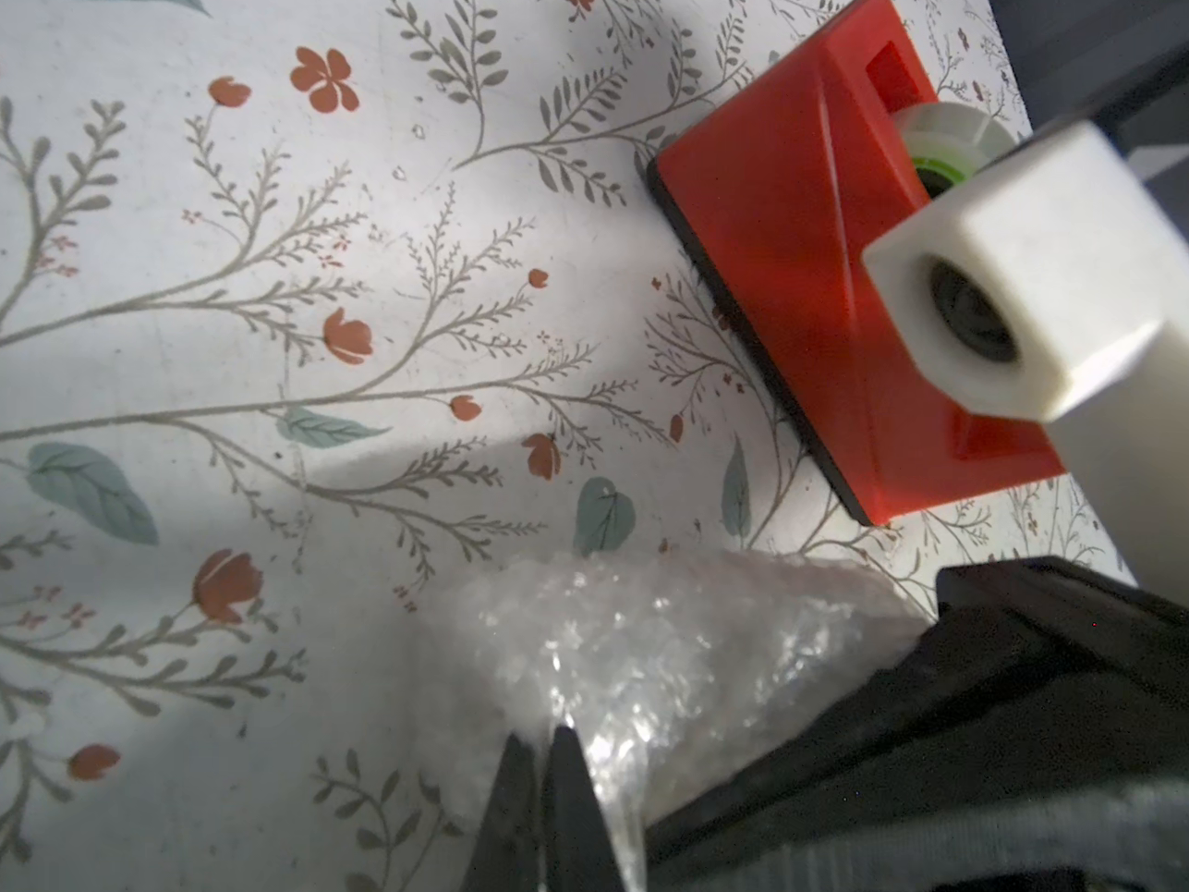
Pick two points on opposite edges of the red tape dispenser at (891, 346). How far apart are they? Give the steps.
True span ≈ 14.5 cm
Opposite edges: (761, 74), (964, 498)
Apparent span = √((964 - 761)² + (498 - 74)²) = 470 px
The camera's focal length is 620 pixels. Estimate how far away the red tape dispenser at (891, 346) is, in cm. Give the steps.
Distance from the camera = focal length × true span / apparent span = 620 × 14.5 / 470 = 19.1 cm
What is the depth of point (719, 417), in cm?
20.6
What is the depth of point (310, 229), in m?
0.139
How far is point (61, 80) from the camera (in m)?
0.117
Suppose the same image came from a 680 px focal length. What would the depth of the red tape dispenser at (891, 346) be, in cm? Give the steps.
Distance from the camera = focal length × true span / apparent span = 680 × 14.5 / 470 = 21.0 cm
